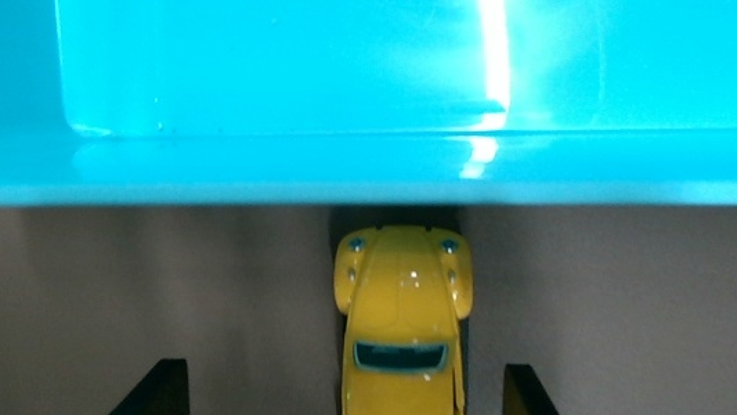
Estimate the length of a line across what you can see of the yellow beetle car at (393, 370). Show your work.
Physical span ~ 4.1 cm
Opposite edges: (342, 370), (463, 370)
Apparent span = 463 - 342 = 121 px
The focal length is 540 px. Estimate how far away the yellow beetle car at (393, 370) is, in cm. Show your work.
Distance from the camera = focal length * physical span / apparent span = 540 * 4.1 / 121 = 18.3 cm
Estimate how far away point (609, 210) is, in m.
0.190
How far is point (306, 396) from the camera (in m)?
0.212
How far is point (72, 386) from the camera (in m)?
0.219
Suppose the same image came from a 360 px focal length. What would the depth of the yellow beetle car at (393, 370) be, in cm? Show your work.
Distance from the camera = focal length * physical span / apparent span = 360 * 4.1 / 121 = 12.2 cm
